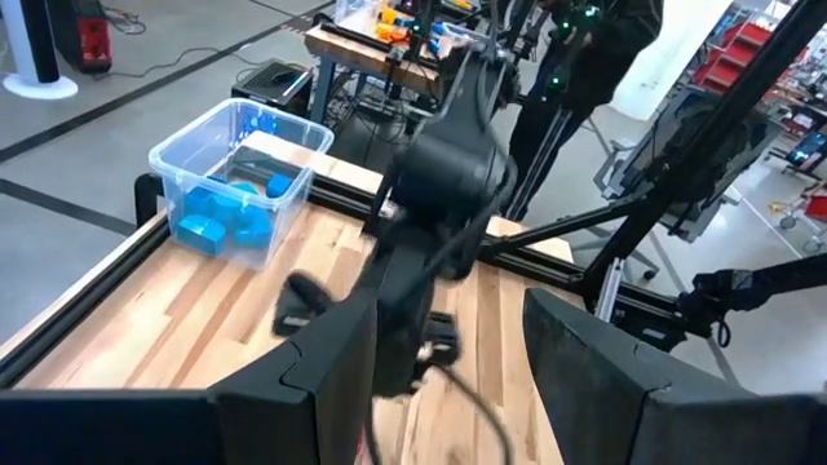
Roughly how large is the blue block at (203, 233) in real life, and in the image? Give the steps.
Real span: about 7.2 cm
Opposite edges: (178, 221), (224, 244)
Span in pixels = sqrt((224 - 178)^2 + (244 - 221)^2) = 51 px
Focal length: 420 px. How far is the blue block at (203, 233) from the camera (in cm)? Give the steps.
Distance = focal length * real span / span in pixels = 420 * 7.2 / 51 = 59.3 cm
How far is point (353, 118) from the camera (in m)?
2.643
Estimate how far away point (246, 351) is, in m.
0.527
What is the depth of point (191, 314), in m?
0.542
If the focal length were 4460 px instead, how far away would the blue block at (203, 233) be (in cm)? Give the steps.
Distance = focal length * real span / span in pixels = 4460 * 7.2 / 51 = 629.6 cm
